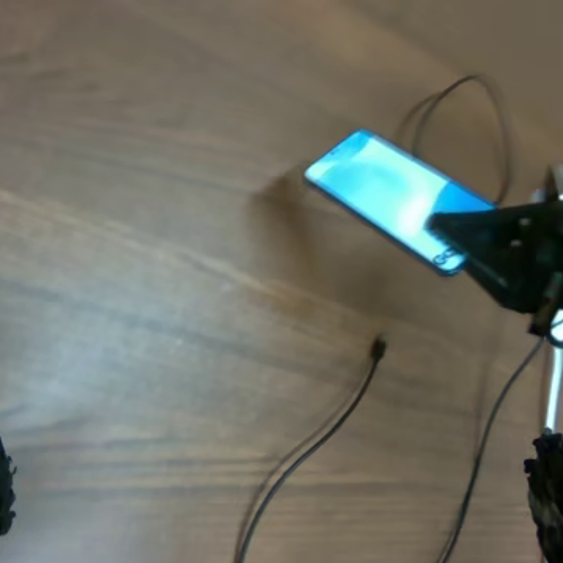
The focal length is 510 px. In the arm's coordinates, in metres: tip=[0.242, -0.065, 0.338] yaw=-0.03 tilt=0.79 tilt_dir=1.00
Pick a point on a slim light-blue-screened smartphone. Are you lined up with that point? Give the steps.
Slim light-blue-screened smartphone: at (382, 183)
Going straight down, the gripper lands at: (53, 404)
Offset right in the image ≈ 0.219 m
Offset up in the image ≈ 0.176 m
Image right, in the arm's axes = (cos(yaw), sin(yaw)) = (cos(-0.03), sin(-0.03)) = (1.000, -0.030)
Image up, in the arm's axes = (-sin(yaw), cos(yaw)) = (0.030, 1.000)
Move = offset right · image right + offset up · image up = 0.219 · (1.000, -0.030) + 0.176 · (0.030, 1.000) = (0.224, 0.169) m
New position = tip + move = (0.242, -0.065) + (0.224, 0.169) = (0.466, 0.104) m
Length of the move = √(0.224² + 0.169²) = 0.281 m
Lined up (within 0.02 m)? 0.281 ≥ 0.02, so no
